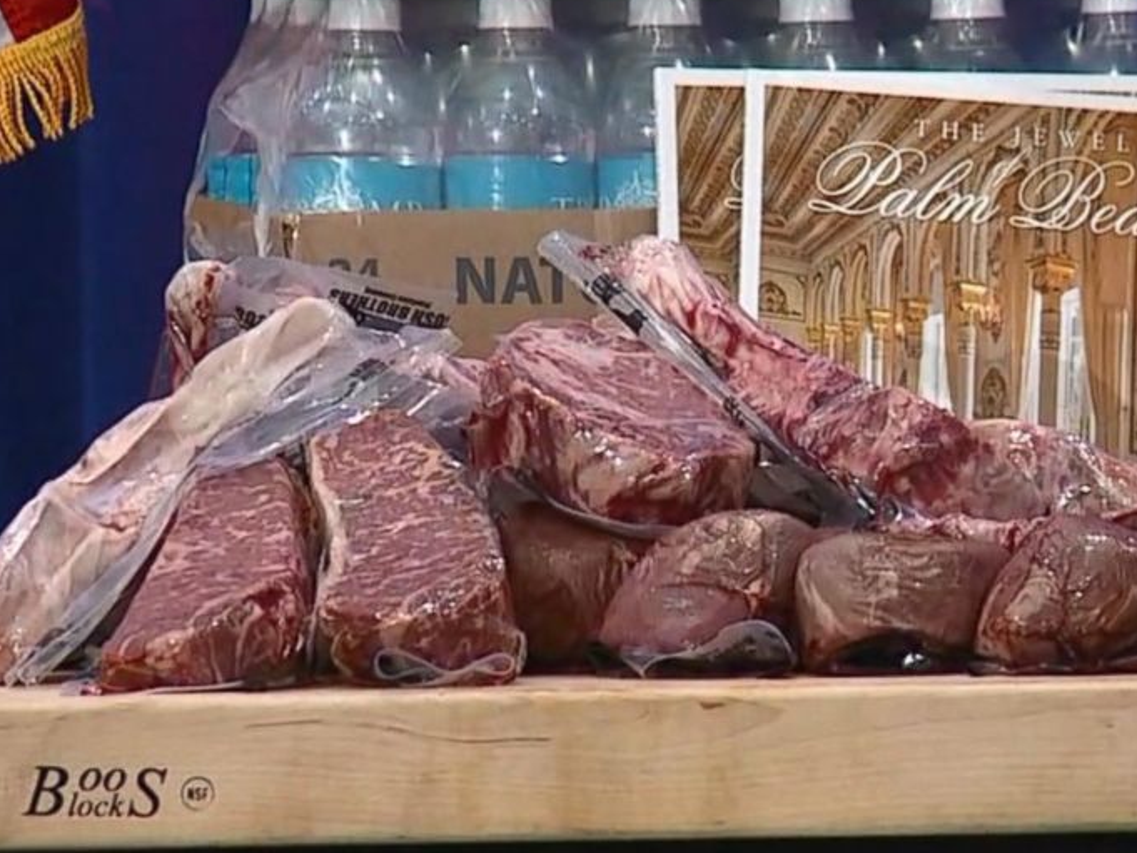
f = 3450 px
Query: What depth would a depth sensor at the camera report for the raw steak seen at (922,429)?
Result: 1.25 m
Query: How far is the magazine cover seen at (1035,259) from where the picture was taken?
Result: 1.42 m
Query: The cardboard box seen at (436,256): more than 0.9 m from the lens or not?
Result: Yes
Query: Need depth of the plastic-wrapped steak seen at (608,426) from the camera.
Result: 1.23 m
